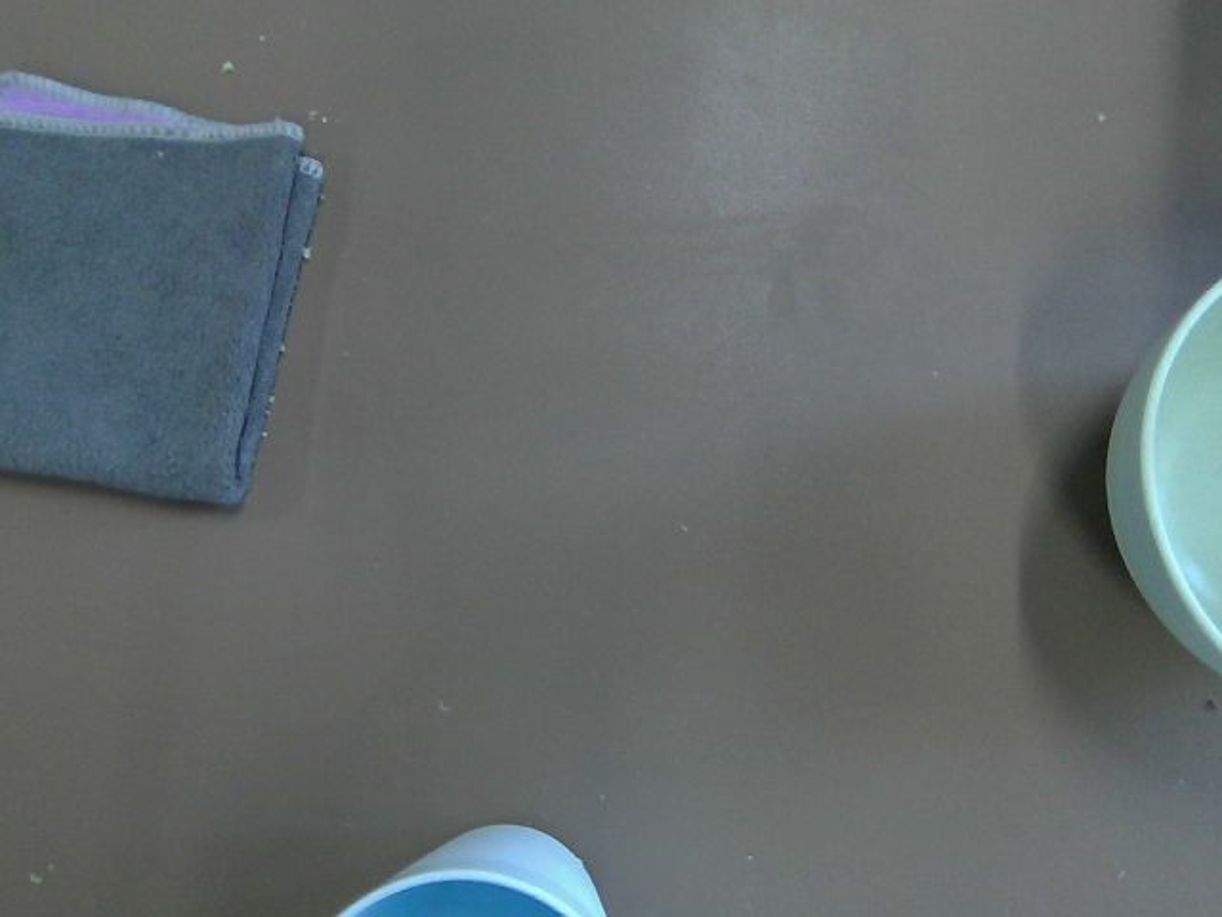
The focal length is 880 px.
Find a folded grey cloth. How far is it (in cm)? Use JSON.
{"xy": [136, 289], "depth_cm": 28.2}
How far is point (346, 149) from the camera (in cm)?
30.0
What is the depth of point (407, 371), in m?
0.288
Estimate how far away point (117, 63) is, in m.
0.305
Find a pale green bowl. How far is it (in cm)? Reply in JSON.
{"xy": [1177, 499], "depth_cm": 27.3}
